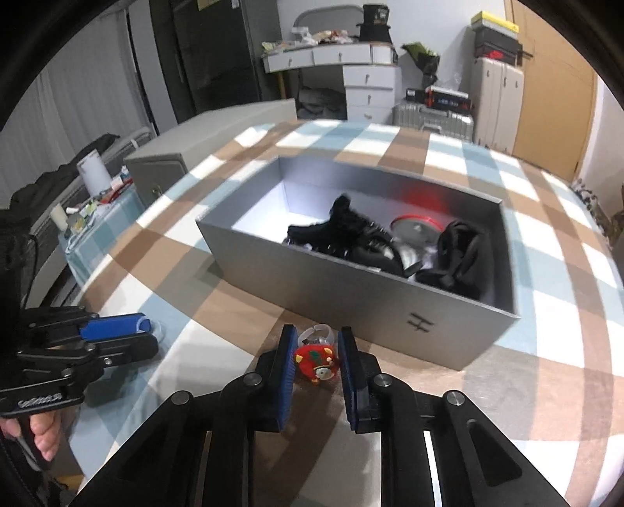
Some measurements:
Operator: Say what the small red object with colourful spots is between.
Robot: The gripper's two jaws
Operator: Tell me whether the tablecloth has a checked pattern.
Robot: Yes, it does.
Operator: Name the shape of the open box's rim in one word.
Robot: Rectangular
Operator: Camera-to-grey open box at [351, 281] range? Answer in a sentence.
Robot: From the lens, the grey open box at [351, 281] is about 0.107 metres away.
